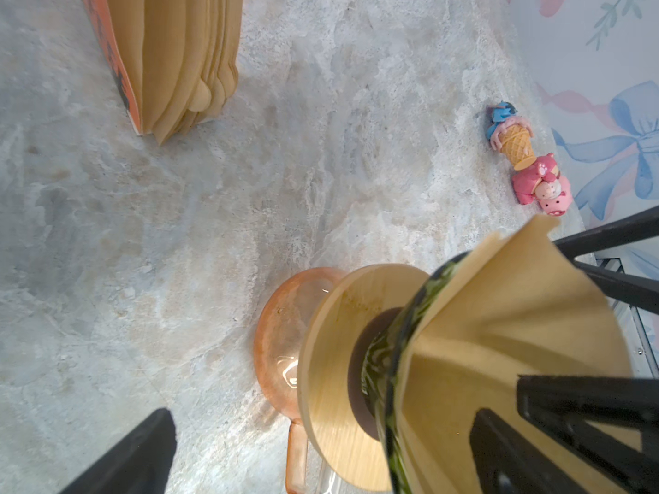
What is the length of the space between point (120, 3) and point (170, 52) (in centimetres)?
2.8

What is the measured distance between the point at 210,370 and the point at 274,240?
0.094m

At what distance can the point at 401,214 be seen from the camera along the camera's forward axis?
29.1 centimetres

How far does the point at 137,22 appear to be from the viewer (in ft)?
0.482

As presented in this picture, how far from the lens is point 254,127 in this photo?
0.761ft

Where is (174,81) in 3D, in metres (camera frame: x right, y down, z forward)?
(-0.089, -0.088, 0.176)

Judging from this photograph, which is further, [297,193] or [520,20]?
[520,20]

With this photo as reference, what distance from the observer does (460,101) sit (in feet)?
1.116

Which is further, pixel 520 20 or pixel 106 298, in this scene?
pixel 520 20

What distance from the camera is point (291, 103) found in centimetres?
24.7

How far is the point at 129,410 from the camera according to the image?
7.23 inches

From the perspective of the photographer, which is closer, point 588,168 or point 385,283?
point 385,283

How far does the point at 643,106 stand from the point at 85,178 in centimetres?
58.6

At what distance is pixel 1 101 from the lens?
167mm

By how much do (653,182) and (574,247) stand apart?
39.7 centimetres

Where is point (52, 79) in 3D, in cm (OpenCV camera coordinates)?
(-16.1, -9.1, 17.8)

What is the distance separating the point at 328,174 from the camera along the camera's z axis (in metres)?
0.258
